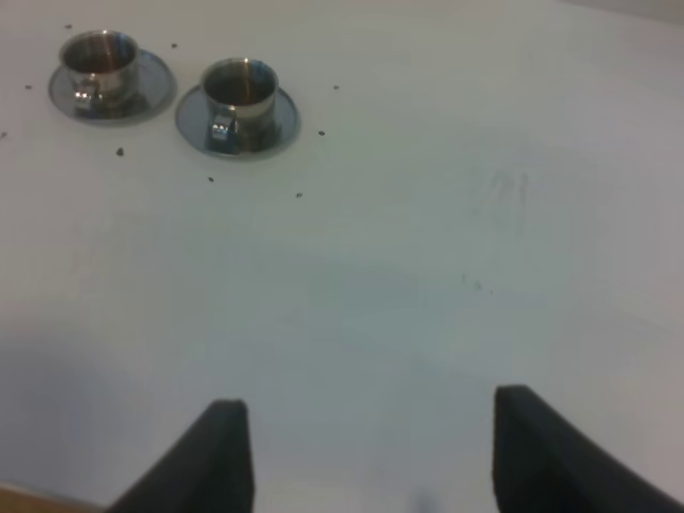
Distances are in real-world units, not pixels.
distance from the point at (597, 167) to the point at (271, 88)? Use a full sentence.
A straight line from the point at (597, 167) to the point at (271, 88) would be 28.0 centimetres long.
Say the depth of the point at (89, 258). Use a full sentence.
The point at (89, 258) appears at a camera distance of 45.0 centimetres.
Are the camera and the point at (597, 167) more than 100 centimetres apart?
no
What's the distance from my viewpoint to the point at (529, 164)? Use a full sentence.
The camera sees the point at (529, 164) at a depth of 54.9 centimetres.
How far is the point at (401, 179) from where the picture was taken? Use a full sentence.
The z-distance from the camera to the point at (401, 179) is 52.5 centimetres.
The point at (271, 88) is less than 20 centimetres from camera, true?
no
